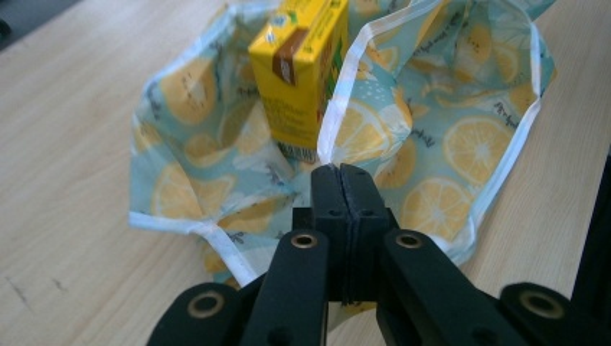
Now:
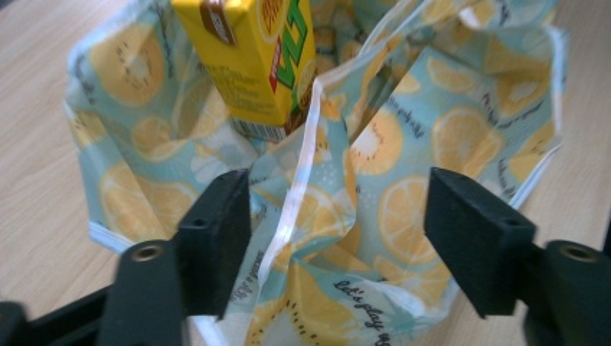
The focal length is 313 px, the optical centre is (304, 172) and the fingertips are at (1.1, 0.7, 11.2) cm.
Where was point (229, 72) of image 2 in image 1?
[283, 104]
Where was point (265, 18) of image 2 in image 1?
[321, 65]
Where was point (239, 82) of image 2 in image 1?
[289, 113]
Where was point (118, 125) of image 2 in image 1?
[175, 139]
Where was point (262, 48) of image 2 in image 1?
[316, 88]
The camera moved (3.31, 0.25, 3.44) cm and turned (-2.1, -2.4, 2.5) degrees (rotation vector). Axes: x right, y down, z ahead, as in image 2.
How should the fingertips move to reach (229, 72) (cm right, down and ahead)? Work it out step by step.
Match in image 1: (283, 104)
Lens distortion: small
With the camera's turn undone = (283, 104) rotated by (2.1, 2.4, -2.5) degrees = (293, 93)
Disparity in x = 293 - 229 = 64 px
Pixels from centre = 293 - 304 = -11 px
Depth = (focal length × move right - pixels from centre × move ahead) / disparity = (313 × 3.31 - (-11) × 3.44) / 64 = (1036.03 - (-37.84)) / 64 = 1073.87 / 64 = 16.8 cm
Right of the camera = (x - centre x) × depth / focal length = (229 - 304) × 16.8 / 313 = -4.0 cm
Down from the camera = (y - centre y) × depth / focal length = (72 - 172) × 16.8 / 313 = -5.4 cm
Offset = (right, down, depth) - fingertips = (-4.0, -5.4, 16.8) - (1.1, 0.7, 11.2) = (-5.1, -6.1, 5.6) cm
Between the fingers? no
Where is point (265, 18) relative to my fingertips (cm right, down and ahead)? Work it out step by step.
Match in image 1: (321, 65)
Lens distortion: small
With the camera's turn undone = (321, 65) rotated by (2.1, 2.4, -2.5) degrees = (329, 51)
Disparity in x = 329 - 265 = 64 px
Pixels from centre = 329 - 304 = 25 px
Depth = (focal length × move right - pixels from centre × move ahead) / disparity = (313 × 3.31 - 25 × 3.44) / 64 = (1036.03 - 86) / 64 = 950.03 / 64 = 14.8 cm
Right of the camera = (x - centre x) × depth / focal length = (265 - 304) × 14.8 / 313 = -1.8 cm
Down from the camera = (y - centre y) × depth / focal length = (18 - 172) × 14.8 / 313 = -7.3 cm
Offset = (right, down, depth) - fingertips = (-1.8, -7.3, 14.8) - (1.1, 0.7, 11.2) = (-2.9, -8.0, 3.6) cm
Between the fingers? no
